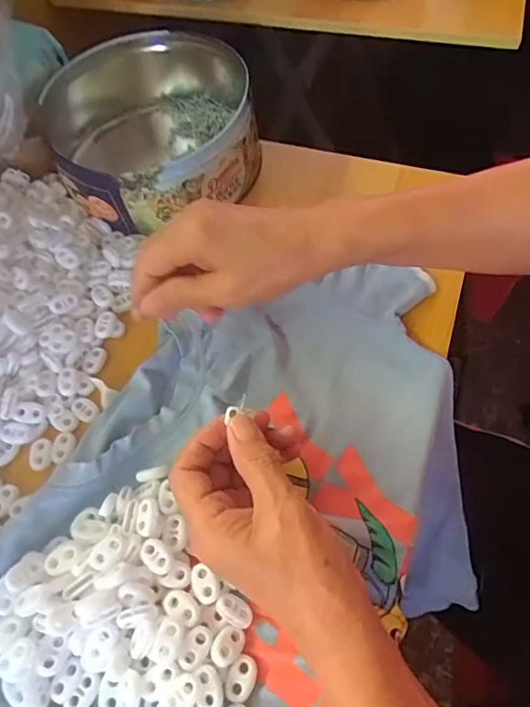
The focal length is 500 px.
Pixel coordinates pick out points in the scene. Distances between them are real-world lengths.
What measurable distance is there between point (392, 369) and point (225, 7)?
53.5cm

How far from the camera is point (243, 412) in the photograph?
29.8 centimetres

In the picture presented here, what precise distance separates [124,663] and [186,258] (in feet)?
0.764

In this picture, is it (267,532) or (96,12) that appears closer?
(267,532)

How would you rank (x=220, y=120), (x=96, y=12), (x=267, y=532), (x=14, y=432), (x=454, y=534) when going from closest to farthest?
(x=267, y=532)
(x=14, y=432)
(x=454, y=534)
(x=220, y=120)
(x=96, y=12)

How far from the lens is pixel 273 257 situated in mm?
302

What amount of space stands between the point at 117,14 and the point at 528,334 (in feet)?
2.801

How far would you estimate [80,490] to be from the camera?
0.323m

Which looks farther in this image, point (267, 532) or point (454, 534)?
point (454, 534)

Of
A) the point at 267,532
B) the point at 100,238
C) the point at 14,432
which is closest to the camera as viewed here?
the point at 267,532

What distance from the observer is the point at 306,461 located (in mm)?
335

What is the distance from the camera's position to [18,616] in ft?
0.931

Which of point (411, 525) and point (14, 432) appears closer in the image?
point (411, 525)

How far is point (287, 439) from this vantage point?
304 millimetres

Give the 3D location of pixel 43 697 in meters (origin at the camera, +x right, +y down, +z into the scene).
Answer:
(-0.122, 0.190, 0.277)

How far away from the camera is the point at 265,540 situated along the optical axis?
25.0 centimetres

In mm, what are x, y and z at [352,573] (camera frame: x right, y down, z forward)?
(45, 113, 257)

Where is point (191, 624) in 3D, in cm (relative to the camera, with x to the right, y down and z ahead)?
(-4.1, 15.3, 28.3)

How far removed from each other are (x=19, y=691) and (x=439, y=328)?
0.350 metres

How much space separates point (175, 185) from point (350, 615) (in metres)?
0.326

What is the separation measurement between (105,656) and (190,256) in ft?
0.761

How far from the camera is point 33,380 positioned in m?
0.364

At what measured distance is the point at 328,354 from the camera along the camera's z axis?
378mm
